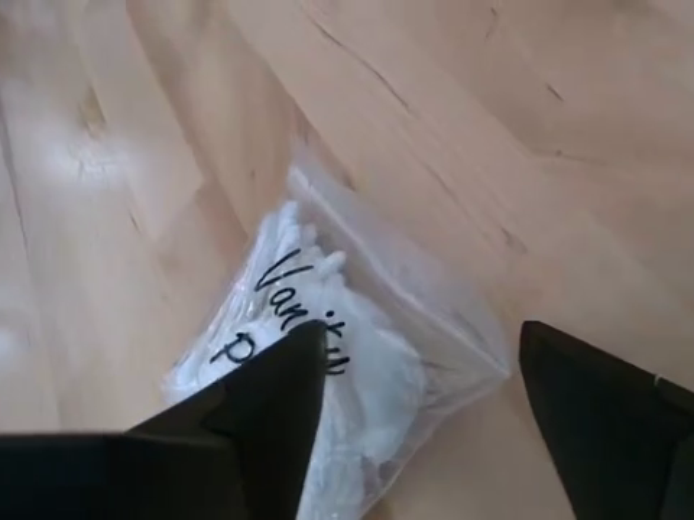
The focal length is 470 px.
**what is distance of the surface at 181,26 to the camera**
24.0 centimetres, roughly.

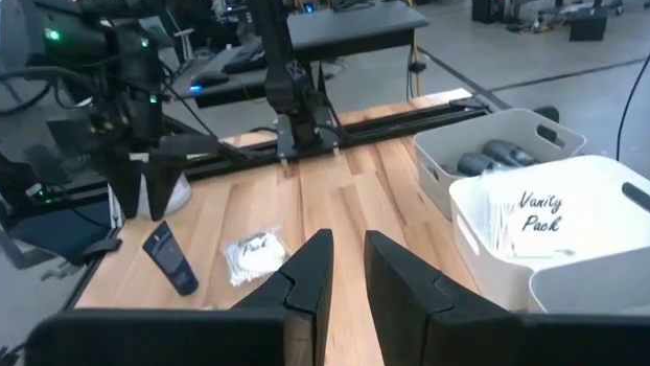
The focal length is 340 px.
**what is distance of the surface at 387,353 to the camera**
8.1 centimetres, roughly.

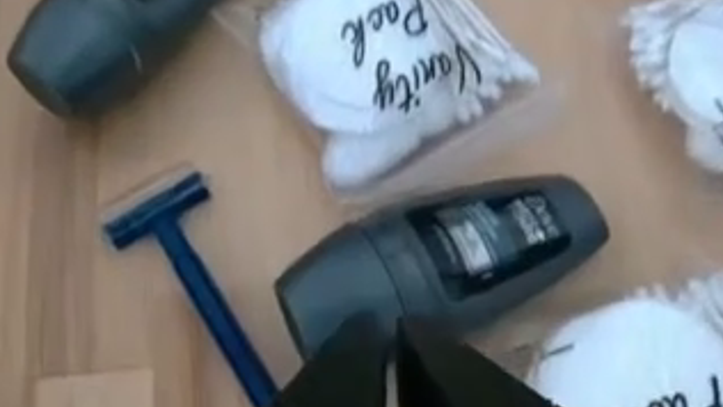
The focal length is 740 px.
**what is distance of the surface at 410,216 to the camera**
23.2 centimetres, roughly.

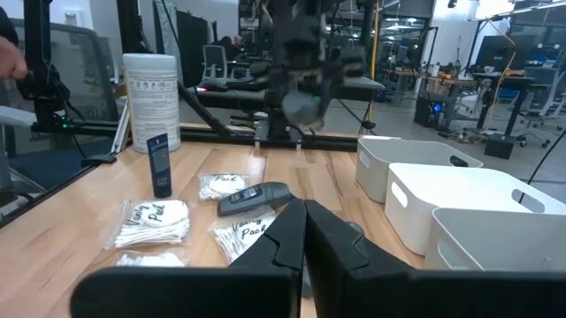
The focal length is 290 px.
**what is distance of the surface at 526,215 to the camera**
32.6 centimetres, roughly.

